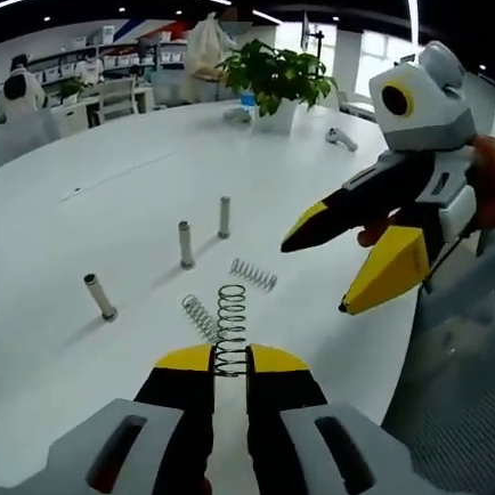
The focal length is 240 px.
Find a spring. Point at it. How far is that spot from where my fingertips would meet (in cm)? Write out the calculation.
Where the fingertips would meet: pixel (241, 348), depth ≈ 11.6 cm
Spring: pixel (261, 278), depth ≈ 26.4 cm
Ahead = object depth − fingertip depth = 26.4 − 11.6 = 14.8 cm
Right of the fingertips ≈ 2.7 cm
Down from the fingertips ≈ -1.0 cm
Distance = √(ahead² + right² + down²) = √(14.8² + 2.7² + (-1.0)²) = 15.1 cm
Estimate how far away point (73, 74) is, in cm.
326.7
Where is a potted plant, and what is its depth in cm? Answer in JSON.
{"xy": [282, 79], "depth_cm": 62.1}
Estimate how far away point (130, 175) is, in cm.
46.2
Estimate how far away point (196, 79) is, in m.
1.299
